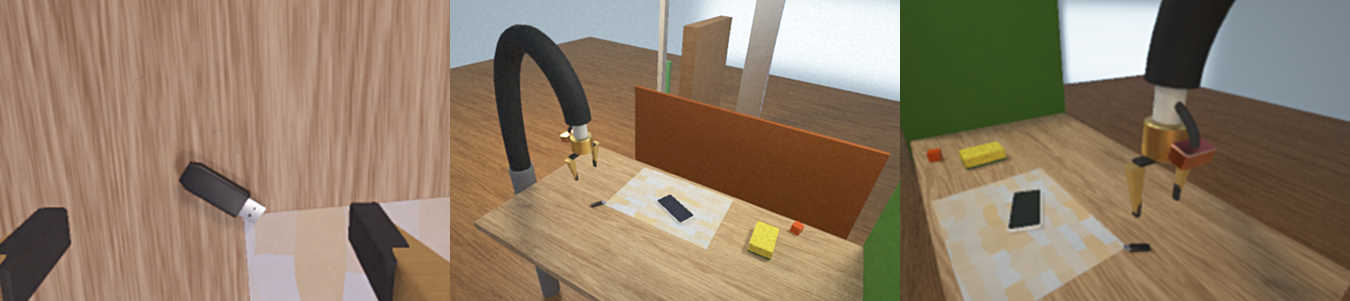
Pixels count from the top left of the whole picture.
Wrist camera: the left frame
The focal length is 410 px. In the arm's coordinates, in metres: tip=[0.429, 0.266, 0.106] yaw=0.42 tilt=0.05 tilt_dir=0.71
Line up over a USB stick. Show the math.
USB stick: at (219, 192)
Going straight down, the gripper lands at: (216, 124)
Offset right in the picture ≈ 0.001 m
Offset up in the picture ≈ -0.039 m
Picture right, in the arm's axes = (cos(yaw), sin(yaw)) = (cos(0.42), sin(0.42)) = (0.913, 0.408)
Picture up, in the arm's axes = (-sin(yaw), cos(yaw)) = (-0.408, 0.913)
Move = offset right × picture right + offset up × picture up = 0.001 × (0.913, 0.408) + (-0.039) × (-0.408, 0.913) = (0.017, -0.035) m
Target = tip + move = (0.429, 0.266) + (0.017, -0.035) = (0.446, 0.231) m
Length of the move = √(0.017² + (-0.035)²) = 0.039 m
Lined up before the move (within 0.02 m)? 0.039 ≥ 0.02, so no
